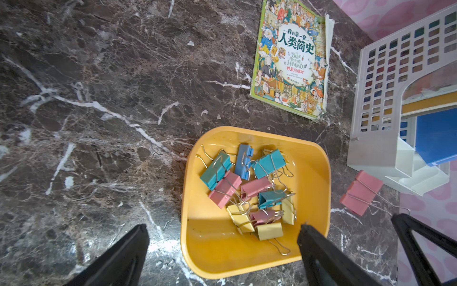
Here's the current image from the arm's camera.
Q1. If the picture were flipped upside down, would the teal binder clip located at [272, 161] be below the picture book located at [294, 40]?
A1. No

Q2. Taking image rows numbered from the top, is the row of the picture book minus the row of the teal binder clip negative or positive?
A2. Negative

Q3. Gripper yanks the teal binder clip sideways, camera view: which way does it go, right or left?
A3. Left

